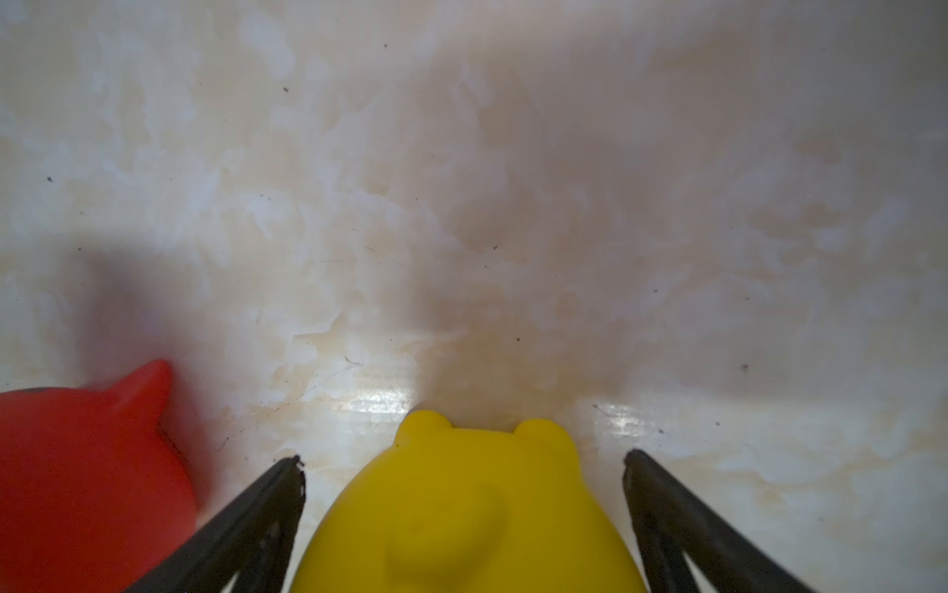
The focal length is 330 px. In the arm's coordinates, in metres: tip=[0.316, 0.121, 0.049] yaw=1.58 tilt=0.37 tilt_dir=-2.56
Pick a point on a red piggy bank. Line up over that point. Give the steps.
Red piggy bank: pixel (97, 495)
Spot straight below the gripper: (484, 403)
Offset right in the image: about -0.132 m
Offset up in the image: about -0.024 m
Image right, in the arm's axes = (cos(yaw), sin(yaw)) = (cos(1.58), sin(1.58)) = (-0.009, 1.000)
Image up, in the arm's axes = (-sin(yaw), cos(yaw)) = (-1.000, -0.009)
Move = offset right * image right + offset up * image up = -0.132 * (-0.009, 1.000) + (-0.024) * (-1.000, -0.009) = (0.025, -0.132) m
Goal = tip + move = (0.316, 0.121) + (0.025, -0.132) = (0.341, -0.011) m
Distance to move = sqrt(0.025^2 + (-0.132)^2) = 0.134 m
Lined up to begin with (within 0.02 m)? 0.134 >= 0.02, so no
